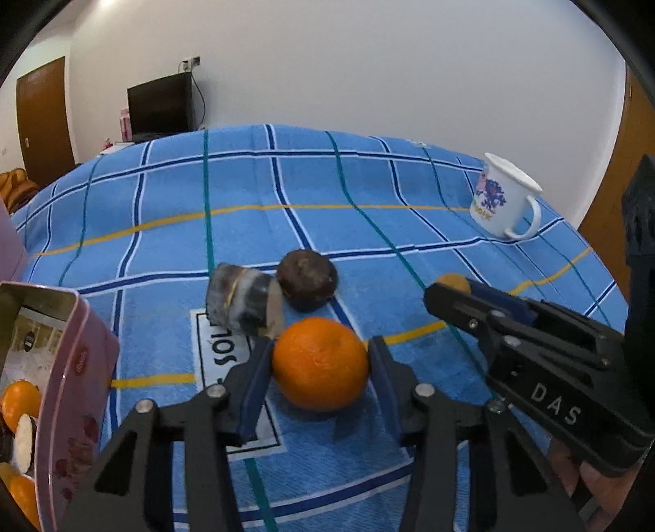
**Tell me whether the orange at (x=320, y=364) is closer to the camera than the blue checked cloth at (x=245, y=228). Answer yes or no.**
yes

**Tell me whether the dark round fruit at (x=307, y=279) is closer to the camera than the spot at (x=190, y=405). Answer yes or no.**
no

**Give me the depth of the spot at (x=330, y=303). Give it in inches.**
Close to 6.5 inches.

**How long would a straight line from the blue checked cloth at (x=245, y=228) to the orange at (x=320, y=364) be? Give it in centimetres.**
My estimate is 15.4 centimetres.

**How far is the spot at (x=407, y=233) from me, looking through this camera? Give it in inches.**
I'd say 9.5 inches.

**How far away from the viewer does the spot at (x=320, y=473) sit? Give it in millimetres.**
It's roughly 93 millimetres from the lens.

